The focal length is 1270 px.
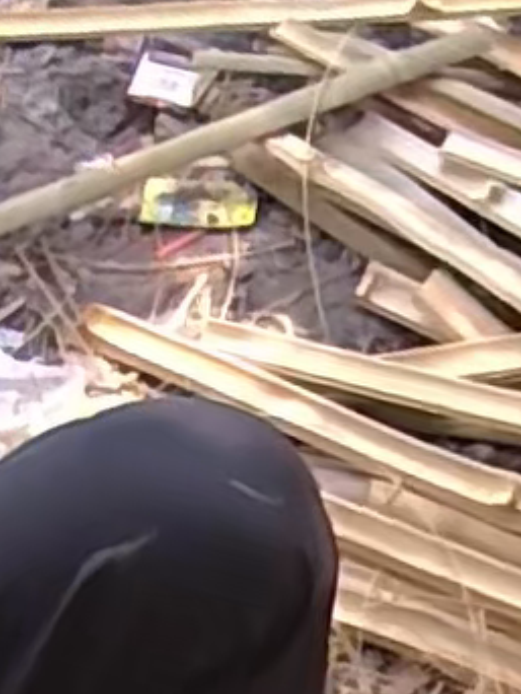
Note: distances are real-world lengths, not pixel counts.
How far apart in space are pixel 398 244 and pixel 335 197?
0.069 metres

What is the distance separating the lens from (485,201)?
1123 mm

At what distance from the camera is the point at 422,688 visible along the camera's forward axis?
91.0 cm

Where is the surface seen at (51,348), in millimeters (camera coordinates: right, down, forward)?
(-176, 1, 1071)

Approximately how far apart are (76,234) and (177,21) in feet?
0.837

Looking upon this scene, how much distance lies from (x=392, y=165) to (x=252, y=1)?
0.230 m

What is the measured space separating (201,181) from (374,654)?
0.484 metres

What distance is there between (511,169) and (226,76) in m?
0.292

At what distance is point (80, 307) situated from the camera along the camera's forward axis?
1.082m

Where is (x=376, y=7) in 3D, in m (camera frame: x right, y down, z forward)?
(0.111, -0.326, 1.248)

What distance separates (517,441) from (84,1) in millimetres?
635

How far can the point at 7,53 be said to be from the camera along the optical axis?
1.255 metres

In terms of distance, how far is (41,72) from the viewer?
48.72 inches

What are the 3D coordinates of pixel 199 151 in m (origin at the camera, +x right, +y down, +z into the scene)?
(-0.056, -0.180, 1.186)

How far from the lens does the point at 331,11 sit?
4.071 feet

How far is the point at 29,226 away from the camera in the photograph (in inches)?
44.33

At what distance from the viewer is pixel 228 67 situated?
4.049 ft

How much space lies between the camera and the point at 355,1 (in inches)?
49.81
